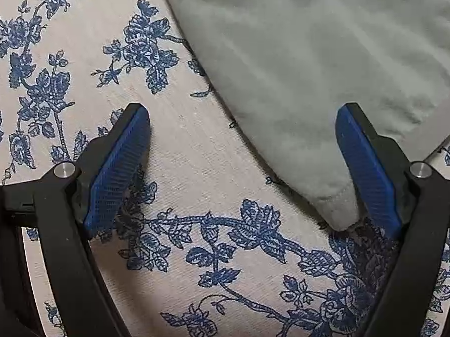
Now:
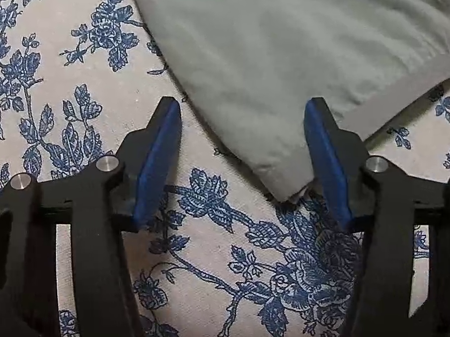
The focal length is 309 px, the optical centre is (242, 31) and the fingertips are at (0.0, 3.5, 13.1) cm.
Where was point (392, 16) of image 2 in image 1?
[439, 24]
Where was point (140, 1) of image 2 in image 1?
[178, 15]
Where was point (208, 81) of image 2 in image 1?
[258, 104]
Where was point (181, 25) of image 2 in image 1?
[225, 42]
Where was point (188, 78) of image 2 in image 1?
[236, 101]
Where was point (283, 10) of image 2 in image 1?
[332, 22]
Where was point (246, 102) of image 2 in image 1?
[299, 127]
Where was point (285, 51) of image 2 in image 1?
[337, 69]
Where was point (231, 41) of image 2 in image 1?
[280, 60]
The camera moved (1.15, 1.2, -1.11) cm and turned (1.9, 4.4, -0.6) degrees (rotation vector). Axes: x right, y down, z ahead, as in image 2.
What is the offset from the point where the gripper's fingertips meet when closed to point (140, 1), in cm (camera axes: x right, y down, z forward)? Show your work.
Match in image 1: (178, 15)
Lens distortion: small
Without the rotation = (178, 15) rotated by (-1.9, -4.4, 0.6) degrees = (153, 24)
Parallax in y = 24 - 1 = 23 px
Pixels from centre = 24 - 31 = -7 px
Depth = (focal length × move down - pixels from centre × move ahead) / parallax = (309 × 1.2 - (-7) × (-1.11)) / 23 = (370.8 - 7.77) / 23 = 363.03 / 23 = 15.8 cm
Right of the camera ≈ -5.5 cm
Down from the camera ≈ -1.6 cm
From the fingertips = (right, down, depth) - fingertips = (-5.5, -1.6, 15.8) - (0.0, 3.5, 13.1) = (-5.5, -5.1, 2.7) cm
Between the fingers? no
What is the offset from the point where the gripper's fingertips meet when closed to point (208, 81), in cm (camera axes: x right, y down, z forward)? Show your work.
Match in image 1: (258, 104)
Lens distortion: small
Without the rotation = (258, 104) rotated by (-1.9, -4.4, 0.6) degrees = (233, 115)
Parallax in y = 115 - 81 = 34 px
Pixels from centre = 115 - 31 = 84 px
Depth = (focal length × move down - pixels from centre × move ahead) / parallax = (309 × 1.2 - 84 × (-1.11)) / 34 = (370.8 - (-93.24)) / 34 = 464.04 / 34 = 13.6 cm
Right of the camera = (x - centre x) × depth / focal length = (208 - 242) × 13.6 / 309 = -1.5 cm
Down from the camera = (y - centre y) × depth / focal length = (81 - 31) × 13.6 / 309 = 2.2 cm
From the fingertips = (right, down, depth) - fingertips = (-1.5, 2.2, 13.6) - (0.0, 3.5, 13.1) = (-1.5, -1.3, 0.5) cm
Between the fingers? maybe
